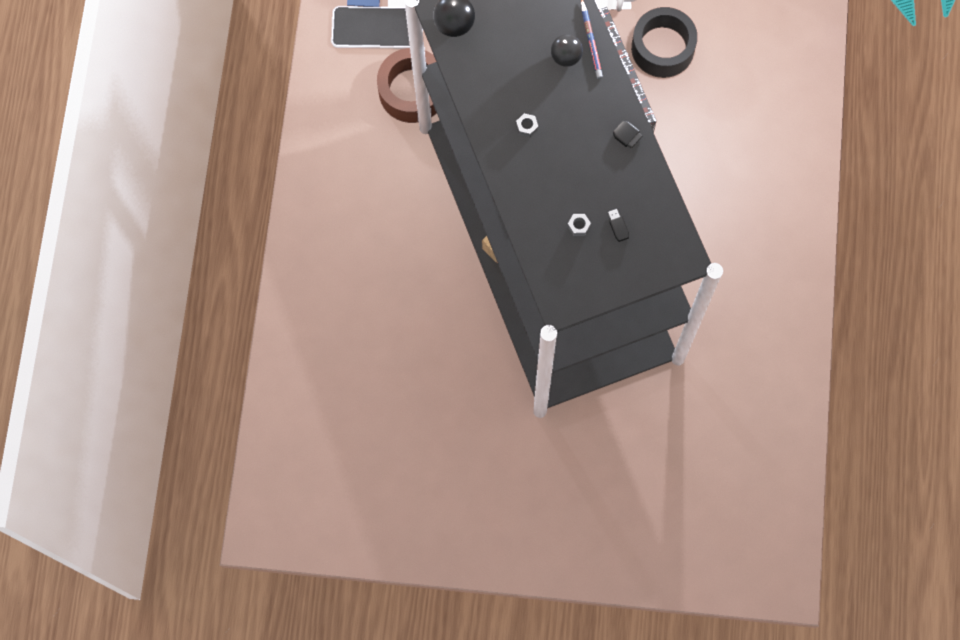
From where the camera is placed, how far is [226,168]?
3385 millimetres

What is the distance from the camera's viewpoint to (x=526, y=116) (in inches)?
87.90

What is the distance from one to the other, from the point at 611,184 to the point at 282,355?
0.683 meters

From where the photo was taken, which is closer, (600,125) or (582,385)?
(600,125)

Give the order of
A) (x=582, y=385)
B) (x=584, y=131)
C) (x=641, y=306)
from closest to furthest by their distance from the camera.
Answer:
(x=584, y=131)
(x=641, y=306)
(x=582, y=385)

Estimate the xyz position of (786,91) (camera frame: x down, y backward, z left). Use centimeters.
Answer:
(-37.4, -275.3, -50.2)

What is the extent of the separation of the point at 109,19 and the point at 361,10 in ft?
1.428

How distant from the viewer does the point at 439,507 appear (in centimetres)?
257.3

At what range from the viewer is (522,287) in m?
2.418

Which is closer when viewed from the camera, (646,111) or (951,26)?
(646,111)

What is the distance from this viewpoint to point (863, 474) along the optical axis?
320.4 cm

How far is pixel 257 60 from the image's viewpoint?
3449 millimetres

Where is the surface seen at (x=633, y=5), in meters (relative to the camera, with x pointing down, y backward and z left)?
(-0.523, -2.797, -0.255)

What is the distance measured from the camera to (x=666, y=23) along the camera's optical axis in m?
2.770

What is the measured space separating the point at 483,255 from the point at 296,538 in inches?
20.91

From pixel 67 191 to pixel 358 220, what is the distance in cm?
48.4

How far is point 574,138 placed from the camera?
2238 millimetres
